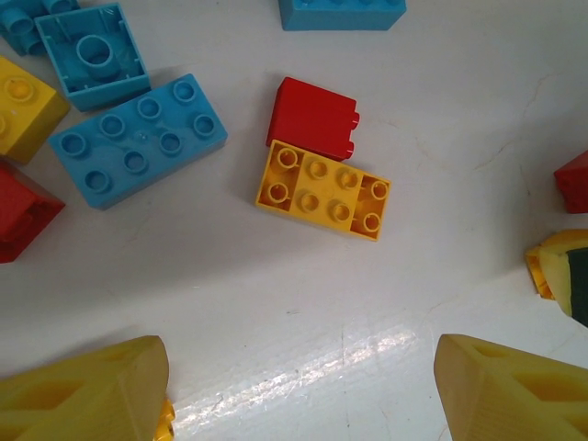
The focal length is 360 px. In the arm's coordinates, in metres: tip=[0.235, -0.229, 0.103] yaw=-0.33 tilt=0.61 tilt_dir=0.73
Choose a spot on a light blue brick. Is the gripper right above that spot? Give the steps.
Light blue brick: at (300, 14)
Spot straight below the gripper: (242, 305)
Offset right in the image ≈ 0.026 m
Offset up in the image ≈ 0.141 m
Image right, in the arm's axes = (cos(yaw), sin(yaw)) = (cos(-0.33), sin(-0.33)) = (0.946, -0.324)
Image up, in the arm's axes = (-sin(yaw), cos(yaw)) = (0.324, 0.946)
Move = offset right · image right + offset up · image up = 0.026 · (0.946, -0.324) + 0.141 · (0.324, 0.946) = (0.070, 0.125) m
Target = tip + move = (0.235, -0.229) + (0.070, 0.125) = (0.305, -0.104) m
Distance to move = √(0.070² + 0.125²) = 0.143 m
Lined up (within 0.02 m)? 0.143 ≥ 0.02, so no
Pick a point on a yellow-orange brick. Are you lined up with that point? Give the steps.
Yellow-orange brick: at (315, 188)
Spot straight below the gripper: (242, 305)
Offset right in the image ≈ 0.031 m
Offset up in the image ≈ 0.055 m
Image right, in the arm's axes = (cos(yaw), sin(yaw)) = (cos(-0.33), sin(-0.33)) = (0.946, -0.324)
Image up, in the arm's axes = (-sin(yaw), cos(yaw)) = (0.324, 0.946)
Move = offset right · image right + offset up · image up = 0.031 · (0.946, -0.324) + 0.055 · (0.324, 0.946) = (0.047, 0.042) m
Target = tip + move = (0.235, -0.229) + (0.047, 0.042) = (0.282, -0.187) m
Distance to move = √(0.047² + 0.042²) = 0.063 m
Lined up (within 0.02 m)? 0.063 ≥ 0.02, so no
